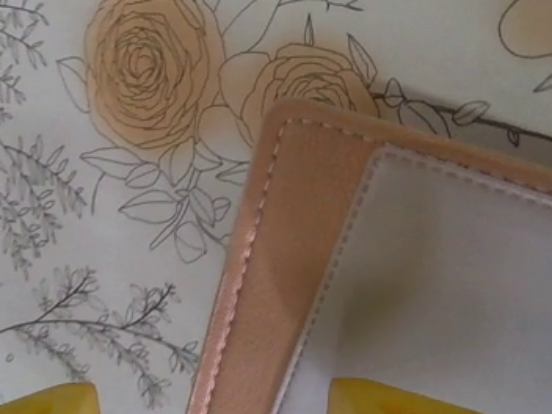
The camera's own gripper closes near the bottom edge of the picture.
how far left or right do the fingers have to go to be in line with the card holder at [319, 154]
(in mm)
18 millimetres right
In the approach direction, what's the distance between the fingertips and the card holder at [319, 154], in mm?
Around 24 millimetres
in the cam frame, jaws up or down toward the card holder at [319, 154]
Up
